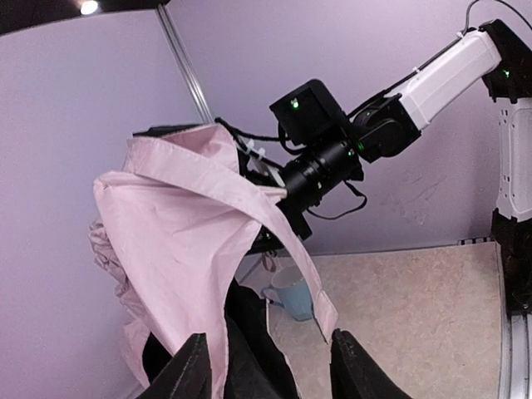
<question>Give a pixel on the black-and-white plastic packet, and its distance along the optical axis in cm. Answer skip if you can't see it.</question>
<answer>skip</answer>
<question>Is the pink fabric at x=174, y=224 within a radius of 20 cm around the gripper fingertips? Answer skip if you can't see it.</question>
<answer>Yep</answer>
